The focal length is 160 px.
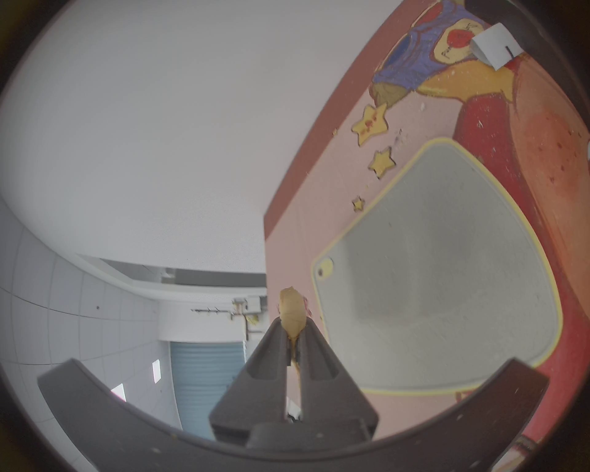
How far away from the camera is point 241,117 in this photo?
0.903 feet

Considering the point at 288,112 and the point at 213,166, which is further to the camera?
the point at 213,166

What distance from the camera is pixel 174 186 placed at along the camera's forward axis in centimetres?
38.3

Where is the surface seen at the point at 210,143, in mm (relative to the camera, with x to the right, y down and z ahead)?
(-196, -214, 313)

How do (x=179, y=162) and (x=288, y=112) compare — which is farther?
(x=179, y=162)

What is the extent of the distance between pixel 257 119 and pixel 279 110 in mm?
50

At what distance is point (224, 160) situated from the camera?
1.157ft

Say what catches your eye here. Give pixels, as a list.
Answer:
- bread (292, 314)
- small white paper tag (496, 45)

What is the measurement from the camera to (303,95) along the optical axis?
0.812 feet

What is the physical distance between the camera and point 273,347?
0.203ft

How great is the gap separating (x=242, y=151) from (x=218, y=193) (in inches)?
6.12

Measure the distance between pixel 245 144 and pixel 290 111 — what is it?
126 mm

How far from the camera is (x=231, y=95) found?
235mm

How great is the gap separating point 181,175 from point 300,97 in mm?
359

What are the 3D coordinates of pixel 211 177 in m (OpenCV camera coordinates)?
(-0.222, -0.157, 0.386)

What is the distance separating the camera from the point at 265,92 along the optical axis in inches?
9.38

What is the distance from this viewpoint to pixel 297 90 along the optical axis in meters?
0.238
